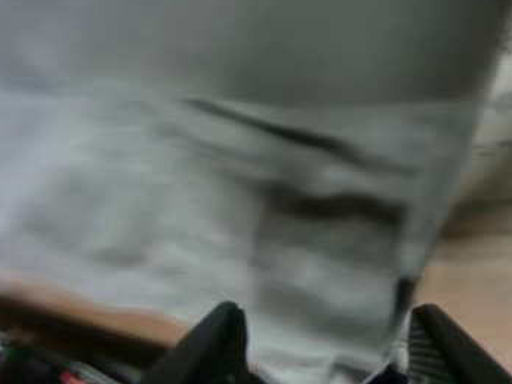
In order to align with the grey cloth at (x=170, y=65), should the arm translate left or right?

Left!

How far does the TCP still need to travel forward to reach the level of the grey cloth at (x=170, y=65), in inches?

The grey cloth at (x=170, y=65) is 0.5 in ahead.

